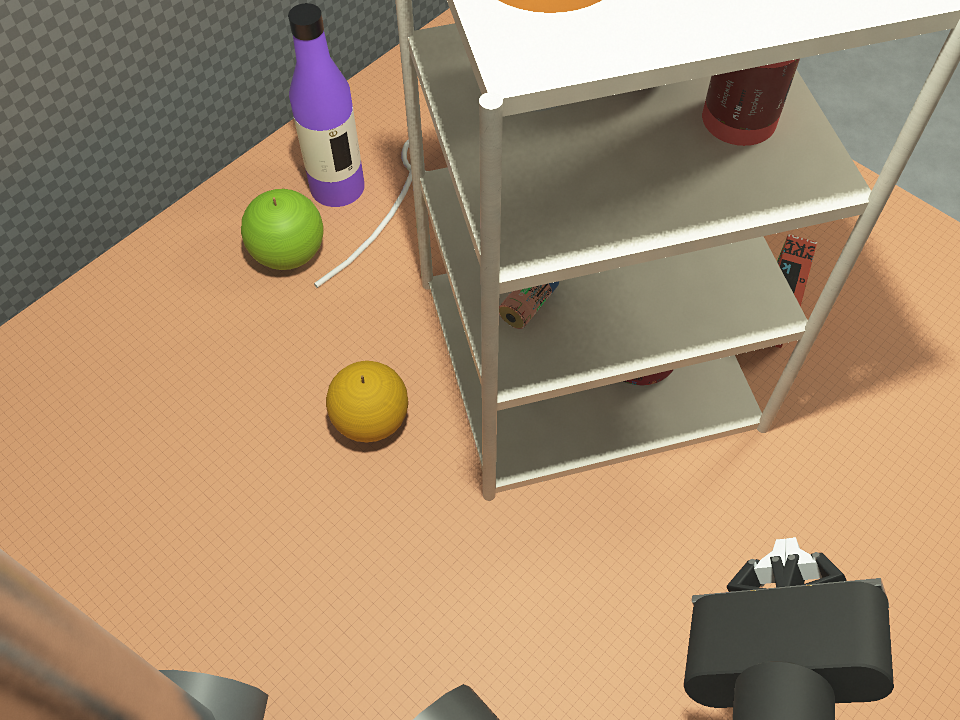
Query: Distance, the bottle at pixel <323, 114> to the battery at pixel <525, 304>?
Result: Approx. 12.9 in
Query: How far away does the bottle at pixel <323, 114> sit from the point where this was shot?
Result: Approx. 38.1 in
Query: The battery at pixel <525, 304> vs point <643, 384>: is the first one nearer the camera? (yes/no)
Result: Yes
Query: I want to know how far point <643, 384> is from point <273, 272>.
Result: Approx. 15.7 in
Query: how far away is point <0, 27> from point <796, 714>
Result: Approx. 35.8 in
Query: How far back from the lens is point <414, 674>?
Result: Approx. 32.4 in
